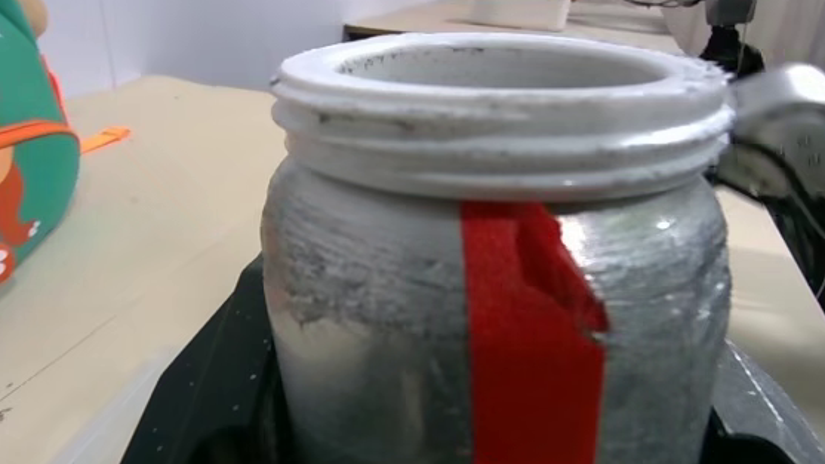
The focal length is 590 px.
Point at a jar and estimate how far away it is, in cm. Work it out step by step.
Position in the image: (631, 211)
Edges: (267, 302), (727, 302)
Size in the image = 727 - 267 = 460 px
True size ≈ 4.9 cm
Depth = focal length · true size / size in the image = 590 · 4.9 / 460 = 6.3 cm
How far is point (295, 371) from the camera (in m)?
0.06
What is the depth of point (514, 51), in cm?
8.0
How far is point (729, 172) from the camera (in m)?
0.31
